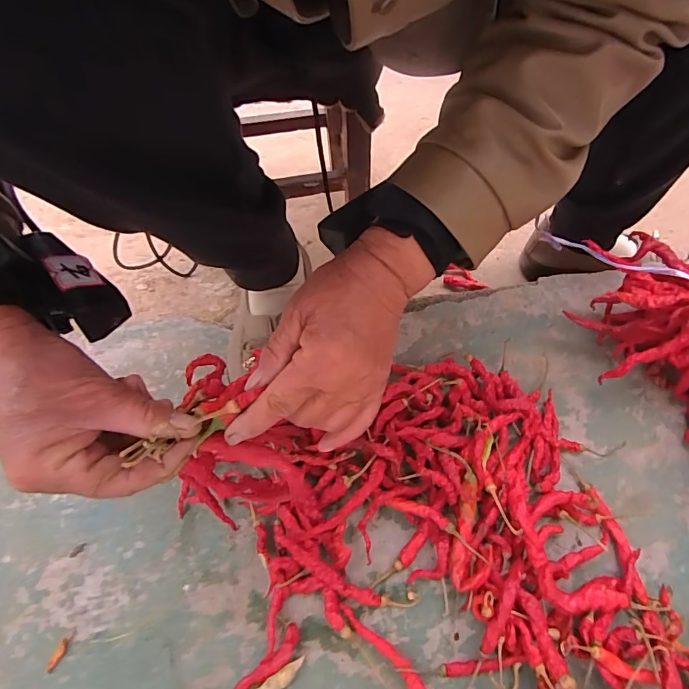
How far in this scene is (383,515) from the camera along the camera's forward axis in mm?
378

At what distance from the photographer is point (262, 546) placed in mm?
366

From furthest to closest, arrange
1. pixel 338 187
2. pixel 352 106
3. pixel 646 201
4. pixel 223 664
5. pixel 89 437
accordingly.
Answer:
pixel 338 187
pixel 352 106
pixel 646 201
pixel 223 664
pixel 89 437

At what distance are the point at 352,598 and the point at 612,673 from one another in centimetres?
19.1

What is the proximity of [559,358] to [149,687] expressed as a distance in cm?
44.7

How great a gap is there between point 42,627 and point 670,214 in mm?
920

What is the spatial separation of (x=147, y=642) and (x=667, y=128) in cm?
59.8

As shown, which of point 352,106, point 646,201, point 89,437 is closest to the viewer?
point 89,437

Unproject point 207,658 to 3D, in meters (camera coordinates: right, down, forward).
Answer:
(-0.101, 0.239, 0.341)

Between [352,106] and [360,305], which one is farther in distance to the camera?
[352,106]

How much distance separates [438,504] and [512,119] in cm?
28.2

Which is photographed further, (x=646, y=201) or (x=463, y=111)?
(x=646, y=201)

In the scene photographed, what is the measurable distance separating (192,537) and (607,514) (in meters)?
0.351

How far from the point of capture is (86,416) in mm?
228

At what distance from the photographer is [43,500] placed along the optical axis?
0.422m

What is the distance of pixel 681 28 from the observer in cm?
22.9

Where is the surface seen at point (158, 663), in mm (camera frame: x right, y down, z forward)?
(-137, 241, 342)

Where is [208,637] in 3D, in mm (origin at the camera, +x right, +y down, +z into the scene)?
(-103, 227, 348)

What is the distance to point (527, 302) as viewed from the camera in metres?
0.473

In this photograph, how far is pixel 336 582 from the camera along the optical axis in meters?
0.341

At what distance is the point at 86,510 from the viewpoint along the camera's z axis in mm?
410

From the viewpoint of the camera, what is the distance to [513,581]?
1.020 feet

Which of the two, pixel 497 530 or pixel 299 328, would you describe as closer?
pixel 299 328
